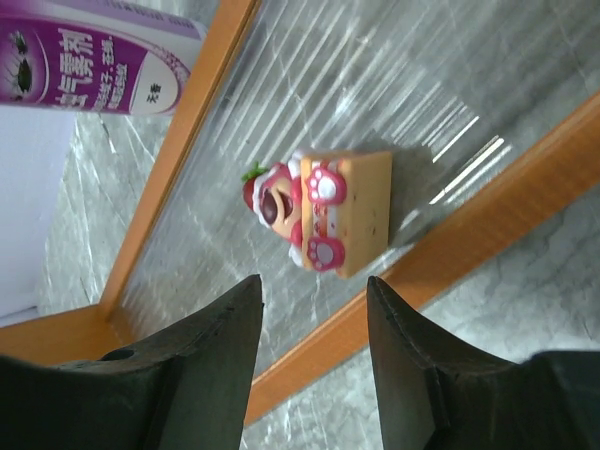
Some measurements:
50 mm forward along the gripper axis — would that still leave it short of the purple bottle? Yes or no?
yes
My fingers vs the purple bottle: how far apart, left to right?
I'd say 118 mm to the left.
